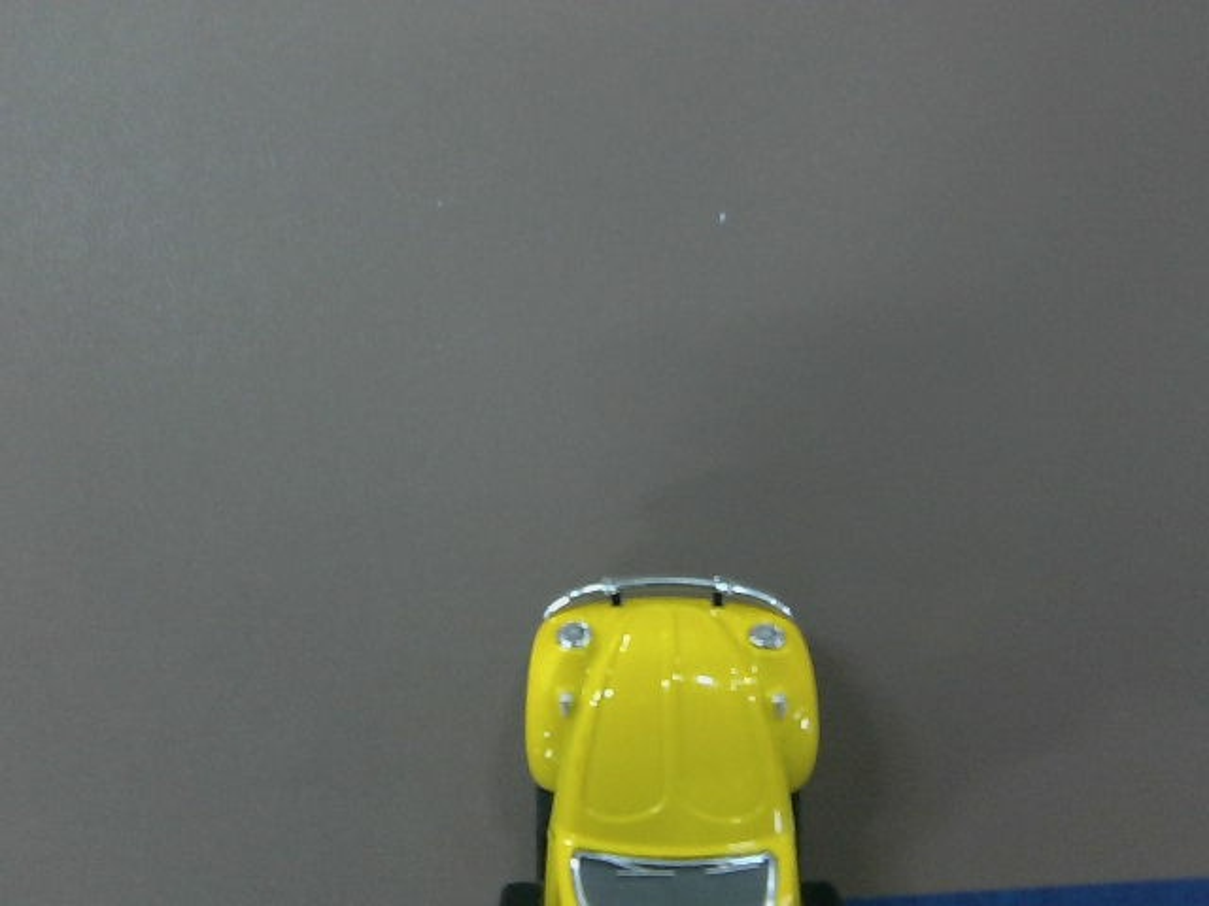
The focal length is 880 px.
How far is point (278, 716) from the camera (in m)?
0.172
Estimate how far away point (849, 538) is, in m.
0.174
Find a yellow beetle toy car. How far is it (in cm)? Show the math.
Location: (669, 699)
Endpoints: (526, 741), (817, 741)
Size in pixels = 817 - 526 = 291 px
Real size ≈ 4.5 cm
Distance from the camera = focal length * real size / size in pixels = 880 * 4.5 / 291 = 13.6 cm
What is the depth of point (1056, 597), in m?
0.172
